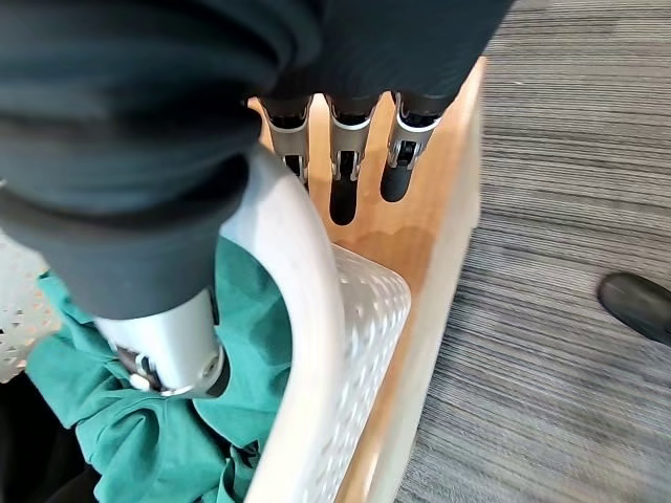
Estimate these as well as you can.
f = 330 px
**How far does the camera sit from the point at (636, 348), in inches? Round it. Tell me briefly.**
From the viewpoint of this photo, the point at (636, 348) is 17 inches away.

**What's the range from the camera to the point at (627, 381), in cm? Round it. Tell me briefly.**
Relative to the camera, the point at (627, 381) sits at a depth of 43 centimeters.

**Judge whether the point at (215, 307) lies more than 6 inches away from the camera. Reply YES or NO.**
NO

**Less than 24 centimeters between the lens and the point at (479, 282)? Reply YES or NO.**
NO

